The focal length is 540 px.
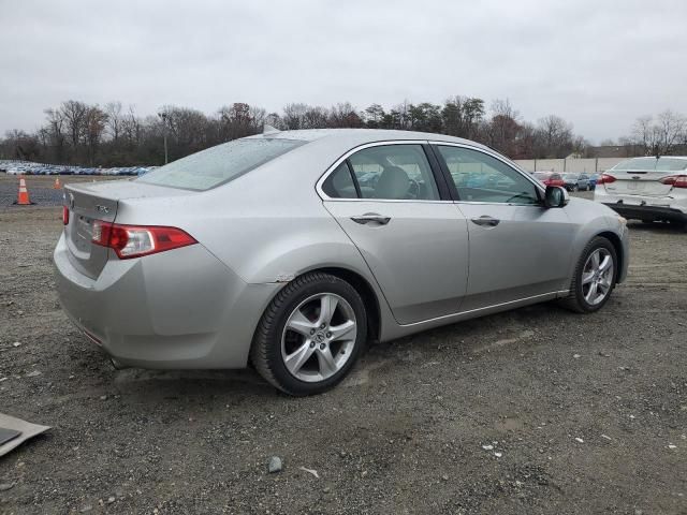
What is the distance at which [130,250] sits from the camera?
2562mm

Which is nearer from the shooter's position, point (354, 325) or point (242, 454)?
point (242, 454)

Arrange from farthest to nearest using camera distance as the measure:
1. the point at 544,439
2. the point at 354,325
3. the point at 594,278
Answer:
the point at 594,278
the point at 354,325
the point at 544,439

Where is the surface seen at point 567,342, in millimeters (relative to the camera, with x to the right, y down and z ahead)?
(1654, 630, 4016)

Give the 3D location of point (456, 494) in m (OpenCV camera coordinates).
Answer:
(0.47, 0.99, 2.27)

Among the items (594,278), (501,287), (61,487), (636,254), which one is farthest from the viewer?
(636,254)

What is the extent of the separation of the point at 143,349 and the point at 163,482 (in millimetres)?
647

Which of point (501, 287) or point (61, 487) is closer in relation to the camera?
point (61, 487)

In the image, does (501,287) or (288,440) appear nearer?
(288,440)

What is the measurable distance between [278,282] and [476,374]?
1.47m

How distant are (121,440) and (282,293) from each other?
3.46 feet

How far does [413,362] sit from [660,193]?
312 inches

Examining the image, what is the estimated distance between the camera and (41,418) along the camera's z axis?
2.82 meters

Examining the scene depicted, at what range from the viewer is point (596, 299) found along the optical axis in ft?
15.5

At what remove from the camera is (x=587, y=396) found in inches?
124

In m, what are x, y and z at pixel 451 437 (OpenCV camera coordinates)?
(0.54, 0.90, 2.71)

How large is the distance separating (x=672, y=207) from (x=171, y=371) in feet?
29.9

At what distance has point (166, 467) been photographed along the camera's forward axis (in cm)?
243

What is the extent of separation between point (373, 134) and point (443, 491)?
223 cm

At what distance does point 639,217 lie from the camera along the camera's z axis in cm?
983

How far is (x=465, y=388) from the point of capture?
10.7ft

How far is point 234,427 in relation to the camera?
278cm

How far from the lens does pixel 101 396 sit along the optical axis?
10.1 feet
